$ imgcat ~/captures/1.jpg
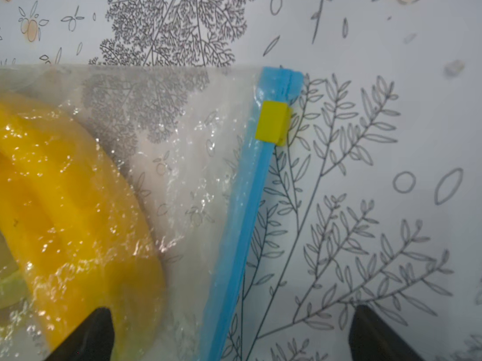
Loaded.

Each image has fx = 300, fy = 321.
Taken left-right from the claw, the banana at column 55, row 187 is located 69mm left.
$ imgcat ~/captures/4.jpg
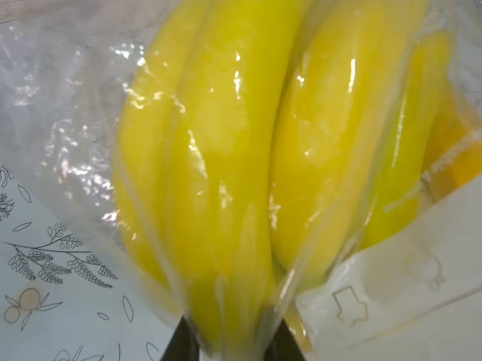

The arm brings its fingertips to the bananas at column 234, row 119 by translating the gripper 2mm right, 61mm up and 9mm forward.
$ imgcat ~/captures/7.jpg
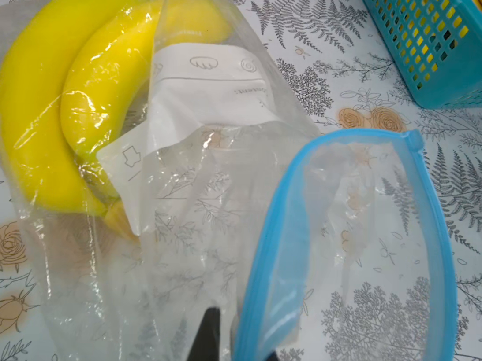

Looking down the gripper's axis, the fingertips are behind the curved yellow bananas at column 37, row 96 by 89mm.
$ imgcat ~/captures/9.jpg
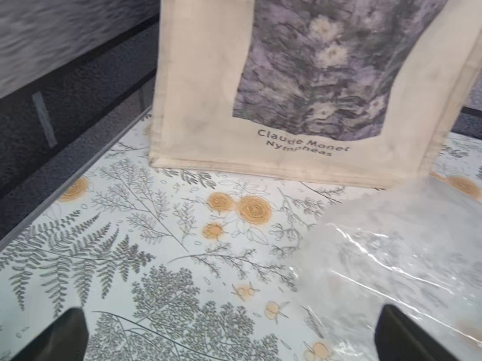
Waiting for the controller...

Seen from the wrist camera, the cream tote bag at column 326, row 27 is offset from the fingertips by 76mm right.
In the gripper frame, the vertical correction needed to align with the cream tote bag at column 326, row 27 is 65mm up.
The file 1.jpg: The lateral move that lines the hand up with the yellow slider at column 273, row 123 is 16mm right.
